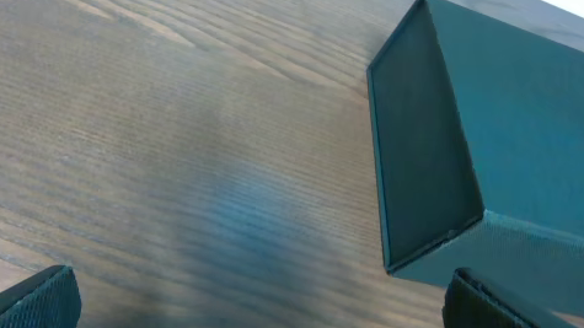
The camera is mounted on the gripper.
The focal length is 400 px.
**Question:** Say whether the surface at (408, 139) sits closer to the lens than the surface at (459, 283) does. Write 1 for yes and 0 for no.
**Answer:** 0

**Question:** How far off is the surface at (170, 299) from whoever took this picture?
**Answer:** 19.1 cm

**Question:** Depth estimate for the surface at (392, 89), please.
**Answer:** 29.2 cm

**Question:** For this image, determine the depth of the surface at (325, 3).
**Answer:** 38.4 cm

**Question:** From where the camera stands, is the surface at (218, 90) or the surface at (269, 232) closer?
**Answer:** the surface at (269, 232)

